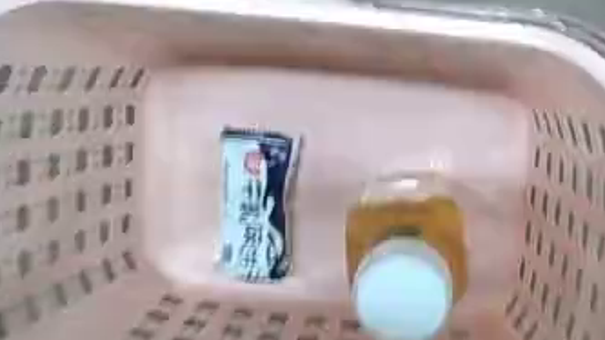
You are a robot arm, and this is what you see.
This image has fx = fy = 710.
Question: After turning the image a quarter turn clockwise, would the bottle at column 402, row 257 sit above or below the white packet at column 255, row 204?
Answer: below

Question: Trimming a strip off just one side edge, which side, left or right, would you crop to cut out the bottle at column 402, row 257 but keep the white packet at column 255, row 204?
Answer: right

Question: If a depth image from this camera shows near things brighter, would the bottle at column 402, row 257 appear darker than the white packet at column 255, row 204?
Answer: no

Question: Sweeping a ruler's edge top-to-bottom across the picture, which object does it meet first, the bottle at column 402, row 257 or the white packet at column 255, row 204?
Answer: the white packet

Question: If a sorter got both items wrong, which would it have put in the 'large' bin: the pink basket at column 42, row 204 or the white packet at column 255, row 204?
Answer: the white packet

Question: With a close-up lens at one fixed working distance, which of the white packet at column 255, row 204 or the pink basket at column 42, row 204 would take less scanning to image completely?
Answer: the white packet

